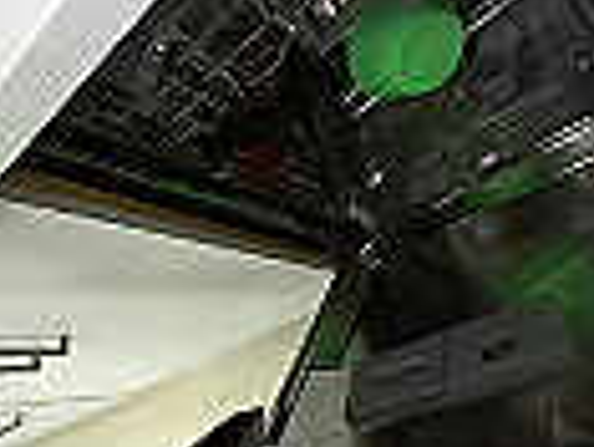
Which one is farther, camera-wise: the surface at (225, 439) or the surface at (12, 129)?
the surface at (12, 129)
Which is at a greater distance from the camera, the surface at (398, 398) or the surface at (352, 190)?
the surface at (352, 190)
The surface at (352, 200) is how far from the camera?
92.7 cm
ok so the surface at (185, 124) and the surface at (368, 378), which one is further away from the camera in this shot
the surface at (185, 124)
